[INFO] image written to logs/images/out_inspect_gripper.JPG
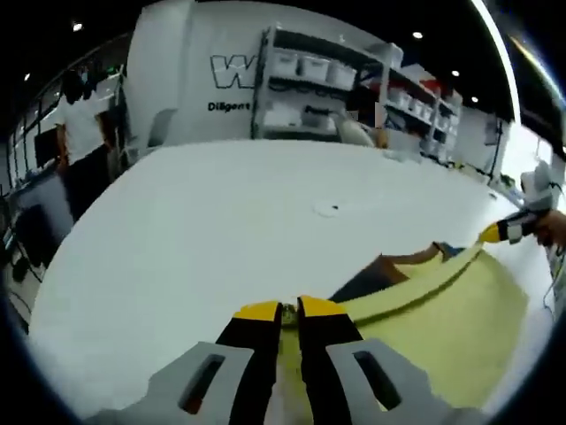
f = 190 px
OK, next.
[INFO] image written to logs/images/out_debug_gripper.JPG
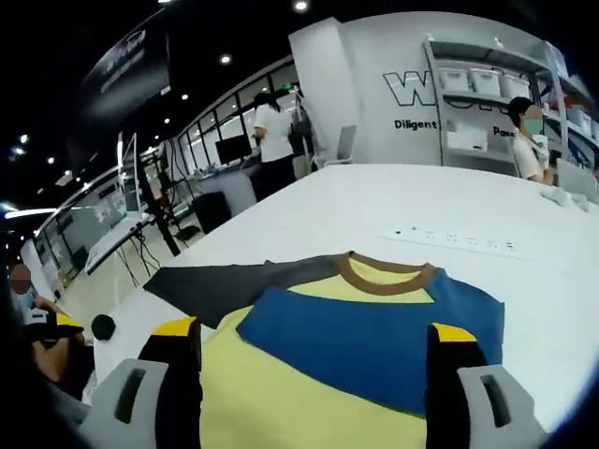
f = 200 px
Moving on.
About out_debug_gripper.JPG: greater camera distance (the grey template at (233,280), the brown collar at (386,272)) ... grey template
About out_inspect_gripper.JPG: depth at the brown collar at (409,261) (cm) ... 19
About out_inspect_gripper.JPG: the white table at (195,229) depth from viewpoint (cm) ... 22
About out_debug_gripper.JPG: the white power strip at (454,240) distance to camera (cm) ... 28
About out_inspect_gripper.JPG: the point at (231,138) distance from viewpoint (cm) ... 217
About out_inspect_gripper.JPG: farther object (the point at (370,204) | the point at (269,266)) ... point at (370,204)
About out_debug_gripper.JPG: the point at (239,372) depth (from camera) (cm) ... 16
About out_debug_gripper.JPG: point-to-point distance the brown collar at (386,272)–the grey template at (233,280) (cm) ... 24
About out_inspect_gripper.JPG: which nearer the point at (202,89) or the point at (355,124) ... point at (355,124)
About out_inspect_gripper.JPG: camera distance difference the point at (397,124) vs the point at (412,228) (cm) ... 243
